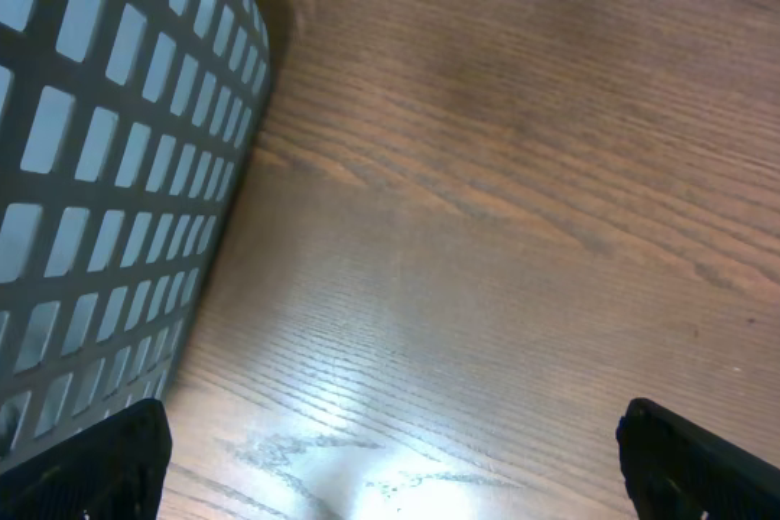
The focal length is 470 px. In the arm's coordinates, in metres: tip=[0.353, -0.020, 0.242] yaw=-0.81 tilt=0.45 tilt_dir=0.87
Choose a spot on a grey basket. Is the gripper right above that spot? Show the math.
Grey basket: at (94, 98)
Going straight down, the gripper lands at: (403, 304)
Gap right in the picture ≈ -0.103 m
Gap up in the picture ≈ 0.087 m
Picture right, in the arm's axes = (cos(yaw), sin(yaw)) = (cos(-0.81), sin(-0.81)) = (0.689, -0.724)
Picture up, in the arm's axes = (-sin(yaw), cos(yaw)) = (0.724, 0.689)
Move = gap right × picture right + gap up × picture up = -0.103 × (0.689, -0.724) + 0.087 × (0.724, 0.689) = (-0.008, 0.135) m
New position = tip + move = (0.353, -0.020) + (-0.008, 0.135) = (0.345, 0.115) m
Length of the move = √((-0.008)² + 0.135²) = 0.135 m
Lined up (within 0.02 m)? 0.135 ≥ 0.02, so no
